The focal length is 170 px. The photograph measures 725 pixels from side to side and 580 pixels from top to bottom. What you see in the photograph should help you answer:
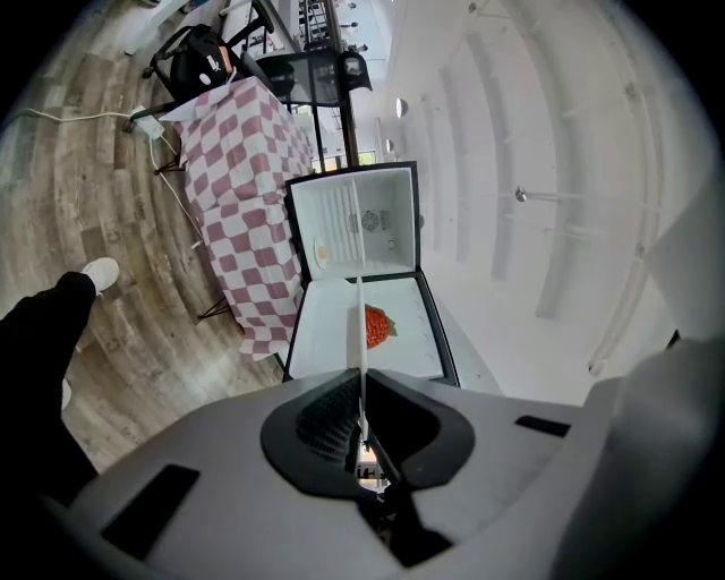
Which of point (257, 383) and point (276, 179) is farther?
point (257, 383)

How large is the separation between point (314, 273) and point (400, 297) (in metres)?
0.354

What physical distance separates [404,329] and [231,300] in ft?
2.229

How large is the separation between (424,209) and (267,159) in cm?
353.2

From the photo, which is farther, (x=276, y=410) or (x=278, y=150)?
(x=278, y=150)

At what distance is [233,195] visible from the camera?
1.428 ft

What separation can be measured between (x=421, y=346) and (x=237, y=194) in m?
0.722

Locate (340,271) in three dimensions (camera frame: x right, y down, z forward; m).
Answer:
(-0.093, -0.073, 0.716)

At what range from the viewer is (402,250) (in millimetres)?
756

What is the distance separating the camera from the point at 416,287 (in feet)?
1.867

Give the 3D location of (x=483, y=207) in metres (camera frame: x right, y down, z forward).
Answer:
(2.361, -1.581, 2.756)

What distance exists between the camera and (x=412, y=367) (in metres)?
0.392

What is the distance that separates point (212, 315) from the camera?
31.14 inches

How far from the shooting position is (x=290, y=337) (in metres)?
0.667

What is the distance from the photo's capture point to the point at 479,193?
8.844 feet

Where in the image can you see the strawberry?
(378, 326)

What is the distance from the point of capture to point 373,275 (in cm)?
63.4

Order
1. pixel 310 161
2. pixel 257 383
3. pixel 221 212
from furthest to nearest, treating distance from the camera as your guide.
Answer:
1. pixel 257 383
2. pixel 310 161
3. pixel 221 212
